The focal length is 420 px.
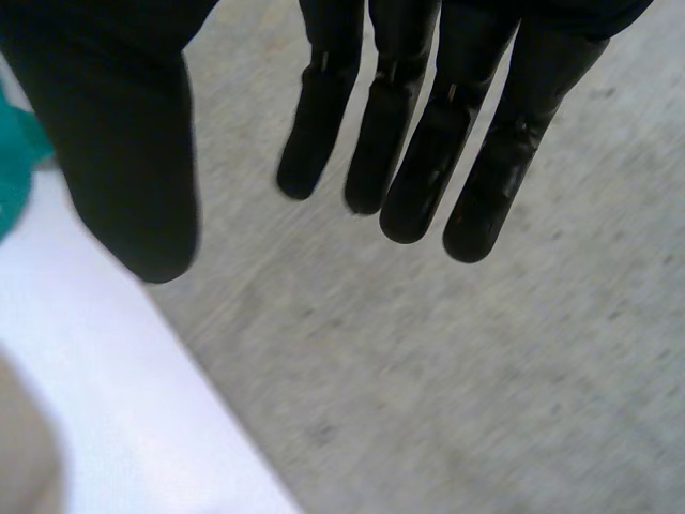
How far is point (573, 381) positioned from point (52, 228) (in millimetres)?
625

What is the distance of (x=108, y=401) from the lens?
13.85 inches

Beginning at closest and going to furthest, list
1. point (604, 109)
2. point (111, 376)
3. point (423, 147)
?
point (423, 147) → point (111, 376) → point (604, 109)

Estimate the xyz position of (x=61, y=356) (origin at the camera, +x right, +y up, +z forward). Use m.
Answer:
(-0.234, -0.087, 0.353)

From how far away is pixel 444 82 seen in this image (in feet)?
0.408

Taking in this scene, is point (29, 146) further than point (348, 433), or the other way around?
point (29, 146)

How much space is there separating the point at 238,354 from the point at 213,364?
37mm

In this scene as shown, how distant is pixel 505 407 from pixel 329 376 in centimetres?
18.9

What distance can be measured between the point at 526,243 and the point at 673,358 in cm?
16.7

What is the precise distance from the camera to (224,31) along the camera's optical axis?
2.346 ft

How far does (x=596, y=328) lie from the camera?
0.411 meters

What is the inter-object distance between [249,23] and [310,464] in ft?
2.206

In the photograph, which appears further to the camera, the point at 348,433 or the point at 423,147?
the point at 348,433

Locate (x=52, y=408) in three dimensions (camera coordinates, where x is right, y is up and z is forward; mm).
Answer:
(-206, -112, 301)

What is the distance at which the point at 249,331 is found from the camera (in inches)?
20.94

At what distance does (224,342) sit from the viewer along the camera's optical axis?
539 millimetres

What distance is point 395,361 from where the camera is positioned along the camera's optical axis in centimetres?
46.4

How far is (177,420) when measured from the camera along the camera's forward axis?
0.407m

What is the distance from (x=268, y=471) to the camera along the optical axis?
46.5 cm

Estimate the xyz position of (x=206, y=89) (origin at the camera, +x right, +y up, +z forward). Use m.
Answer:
(-0.217, 0.268, 0.686)

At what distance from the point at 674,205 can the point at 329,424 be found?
0.426 m

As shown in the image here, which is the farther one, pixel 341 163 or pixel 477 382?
pixel 341 163

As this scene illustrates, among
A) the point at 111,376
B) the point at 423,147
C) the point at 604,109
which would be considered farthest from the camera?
the point at 604,109
